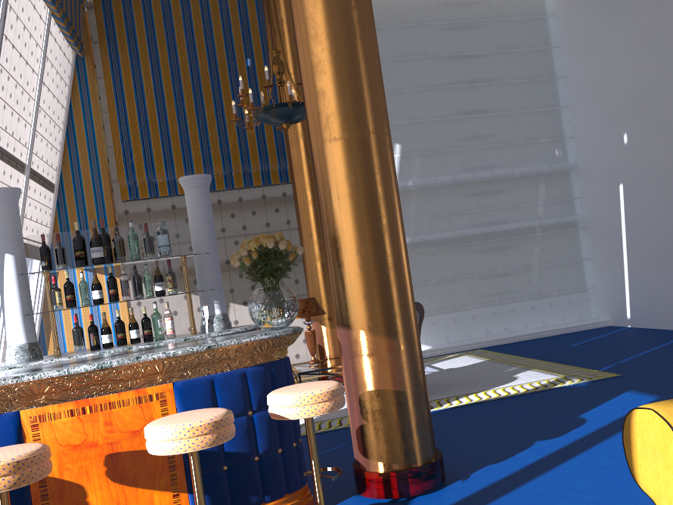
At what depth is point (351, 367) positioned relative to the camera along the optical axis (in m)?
3.92

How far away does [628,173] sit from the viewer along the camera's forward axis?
9.59 m

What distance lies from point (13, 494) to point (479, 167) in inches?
342

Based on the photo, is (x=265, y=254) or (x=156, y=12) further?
(x=156, y=12)

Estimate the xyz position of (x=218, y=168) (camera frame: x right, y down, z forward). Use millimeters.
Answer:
(-1724, -1216, 9903)

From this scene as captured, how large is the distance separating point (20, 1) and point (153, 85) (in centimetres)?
262

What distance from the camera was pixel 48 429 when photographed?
321 centimetres

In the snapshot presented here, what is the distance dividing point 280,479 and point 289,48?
6.18 metres

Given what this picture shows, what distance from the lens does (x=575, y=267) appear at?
35.3 ft

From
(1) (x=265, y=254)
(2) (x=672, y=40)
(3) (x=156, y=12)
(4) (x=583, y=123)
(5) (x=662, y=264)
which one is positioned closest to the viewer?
(1) (x=265, y=254)

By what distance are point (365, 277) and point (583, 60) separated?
26.6 ft

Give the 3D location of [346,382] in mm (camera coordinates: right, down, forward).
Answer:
(61, 777, 3975)

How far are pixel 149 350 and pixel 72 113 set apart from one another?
714 cm

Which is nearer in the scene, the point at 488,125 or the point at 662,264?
the point at 662,264

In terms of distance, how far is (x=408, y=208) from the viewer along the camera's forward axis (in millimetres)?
10348

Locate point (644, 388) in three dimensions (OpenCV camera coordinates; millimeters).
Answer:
(2672, 1183, 5688)

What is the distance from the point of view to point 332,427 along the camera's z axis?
5.97 m

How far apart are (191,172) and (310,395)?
23.5ft

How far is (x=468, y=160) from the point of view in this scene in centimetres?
1057

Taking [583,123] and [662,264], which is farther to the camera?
[583,123]

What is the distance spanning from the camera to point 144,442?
3342 mm

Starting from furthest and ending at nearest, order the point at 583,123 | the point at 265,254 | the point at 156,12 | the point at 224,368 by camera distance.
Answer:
the point at 583,123
the point at 156,12
the point at 265,254
the point at 224,368

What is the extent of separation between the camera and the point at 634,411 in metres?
1.83
